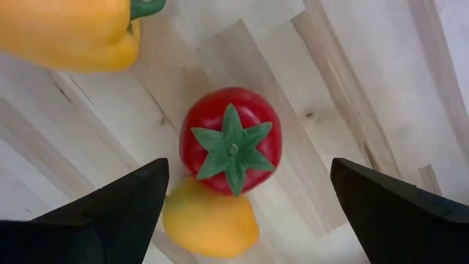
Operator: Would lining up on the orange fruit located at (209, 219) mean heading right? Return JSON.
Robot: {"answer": false}
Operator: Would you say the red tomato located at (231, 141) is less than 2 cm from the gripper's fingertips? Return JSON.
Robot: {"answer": false}
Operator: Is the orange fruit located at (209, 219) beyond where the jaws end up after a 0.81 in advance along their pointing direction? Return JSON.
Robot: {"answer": true}
